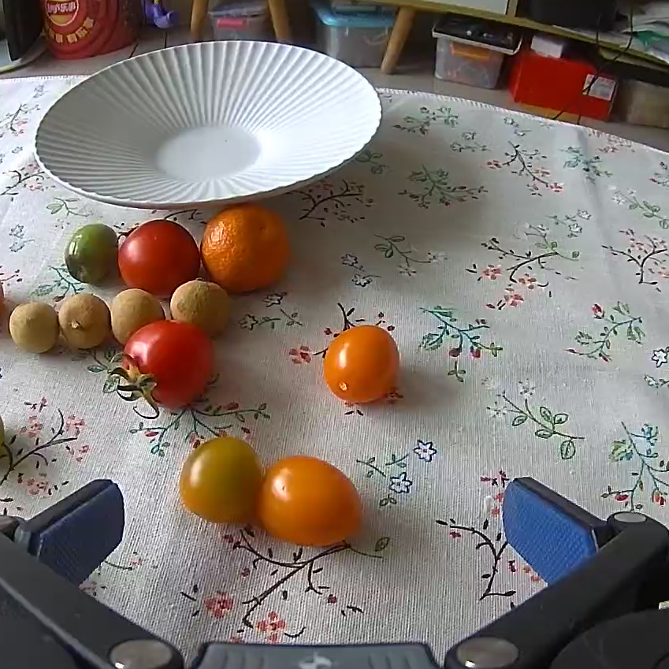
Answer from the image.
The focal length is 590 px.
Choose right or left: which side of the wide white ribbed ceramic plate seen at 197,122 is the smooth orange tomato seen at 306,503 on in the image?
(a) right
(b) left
a

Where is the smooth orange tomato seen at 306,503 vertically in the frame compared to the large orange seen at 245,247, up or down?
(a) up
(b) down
b

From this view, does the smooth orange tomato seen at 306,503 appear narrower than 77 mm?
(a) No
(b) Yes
b

